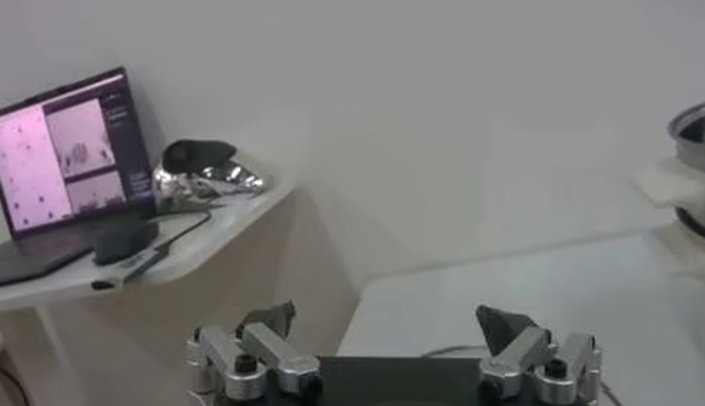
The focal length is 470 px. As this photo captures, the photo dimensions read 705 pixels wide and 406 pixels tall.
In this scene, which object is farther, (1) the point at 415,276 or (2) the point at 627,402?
(1) the point at 415,276

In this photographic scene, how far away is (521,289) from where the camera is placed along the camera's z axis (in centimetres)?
64.7

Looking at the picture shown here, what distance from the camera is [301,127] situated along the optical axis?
2.577 ft

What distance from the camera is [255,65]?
2.543 feet

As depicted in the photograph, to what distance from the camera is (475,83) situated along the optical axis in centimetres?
70.0

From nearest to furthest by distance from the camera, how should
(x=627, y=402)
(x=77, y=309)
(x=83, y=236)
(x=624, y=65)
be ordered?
(x=627, y=402) → (x=624, y=65) → (x=83, y=236) → (x=77, y=309)

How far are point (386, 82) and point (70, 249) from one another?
51.7cm

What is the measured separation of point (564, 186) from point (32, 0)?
0.959 m

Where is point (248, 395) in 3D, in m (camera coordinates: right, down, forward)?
(-0.034, 0.062, 0.154)

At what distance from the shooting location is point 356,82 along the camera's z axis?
0.742 meters

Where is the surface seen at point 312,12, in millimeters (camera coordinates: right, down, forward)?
(-62, -296, 729)

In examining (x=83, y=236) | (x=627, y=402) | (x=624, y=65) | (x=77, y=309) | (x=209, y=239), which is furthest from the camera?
(x=77, y=309)

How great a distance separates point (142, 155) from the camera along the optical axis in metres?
0.816

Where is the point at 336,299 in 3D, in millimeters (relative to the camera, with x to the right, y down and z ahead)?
(-28, 174, 857)

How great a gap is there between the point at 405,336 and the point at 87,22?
751 millimetres

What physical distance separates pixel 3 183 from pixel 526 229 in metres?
0.961

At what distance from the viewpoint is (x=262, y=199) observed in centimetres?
70.4

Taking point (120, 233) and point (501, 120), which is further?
point (501, 120)

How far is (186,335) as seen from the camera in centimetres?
95.8

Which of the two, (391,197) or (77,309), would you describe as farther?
(77,309)

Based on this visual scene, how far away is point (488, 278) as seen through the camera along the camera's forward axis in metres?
0.706

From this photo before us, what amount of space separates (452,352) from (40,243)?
683 mm

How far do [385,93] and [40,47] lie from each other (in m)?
0.639
